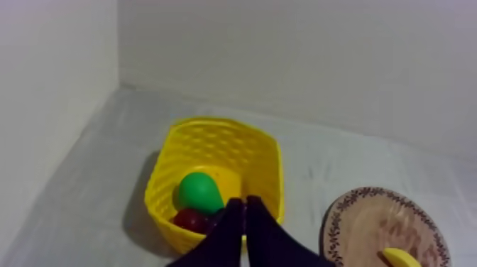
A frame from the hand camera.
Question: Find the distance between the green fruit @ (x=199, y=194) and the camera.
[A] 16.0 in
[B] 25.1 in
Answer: [A]

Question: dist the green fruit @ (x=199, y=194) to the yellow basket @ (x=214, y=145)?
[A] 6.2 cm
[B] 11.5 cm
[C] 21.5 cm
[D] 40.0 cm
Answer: [B]

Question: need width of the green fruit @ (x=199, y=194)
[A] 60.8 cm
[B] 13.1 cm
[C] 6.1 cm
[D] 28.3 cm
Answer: [C]

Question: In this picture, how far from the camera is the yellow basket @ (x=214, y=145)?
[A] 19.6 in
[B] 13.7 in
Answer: [A]

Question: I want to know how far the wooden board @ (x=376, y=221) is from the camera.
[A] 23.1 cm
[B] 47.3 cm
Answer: [B]

